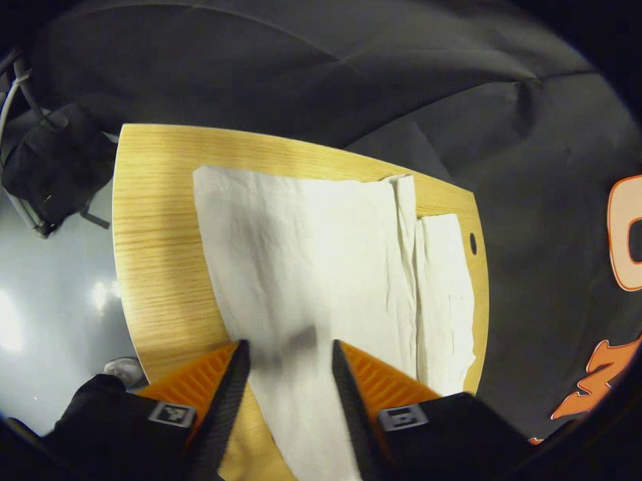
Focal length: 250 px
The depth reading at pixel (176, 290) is 5.4 inches.
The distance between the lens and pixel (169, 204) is 5.7 inches.
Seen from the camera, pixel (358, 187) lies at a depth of 9.9 inches.
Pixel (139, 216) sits 5.1 inches from the camera.
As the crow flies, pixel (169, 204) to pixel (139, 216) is 0.9 inches.
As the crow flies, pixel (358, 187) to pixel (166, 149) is 7.3 inches.
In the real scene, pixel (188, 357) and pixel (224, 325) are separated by 1.5 inches, point to point.
